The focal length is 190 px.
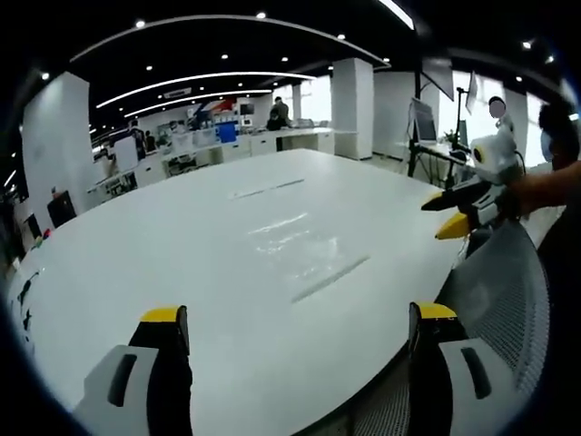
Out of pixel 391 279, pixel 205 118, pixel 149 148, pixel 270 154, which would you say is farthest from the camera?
pixel 205 118

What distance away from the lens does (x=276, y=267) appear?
12.96 inches

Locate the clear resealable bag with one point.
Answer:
(299,255)

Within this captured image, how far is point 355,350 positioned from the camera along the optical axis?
18.9 centimetres

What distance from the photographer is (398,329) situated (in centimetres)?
20.4

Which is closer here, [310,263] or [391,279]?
[391,279]

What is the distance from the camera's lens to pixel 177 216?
1.682 feet

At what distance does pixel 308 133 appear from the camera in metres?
3.078

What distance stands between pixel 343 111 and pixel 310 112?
1862 millimetres

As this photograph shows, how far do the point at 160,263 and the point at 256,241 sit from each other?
222 mm

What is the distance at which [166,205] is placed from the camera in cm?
59.3

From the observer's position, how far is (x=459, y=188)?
0.225 m

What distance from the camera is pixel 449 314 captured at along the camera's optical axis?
0.234ft

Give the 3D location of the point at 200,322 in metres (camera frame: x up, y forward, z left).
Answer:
(-0.148, 0.225, 0.139)

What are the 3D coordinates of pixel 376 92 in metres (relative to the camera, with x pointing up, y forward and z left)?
(3.384, 3.989, -2.119)

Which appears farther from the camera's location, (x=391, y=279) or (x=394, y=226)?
(x=394, y=226)

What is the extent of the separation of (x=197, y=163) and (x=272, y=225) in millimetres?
4507

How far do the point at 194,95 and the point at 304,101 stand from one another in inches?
150.67
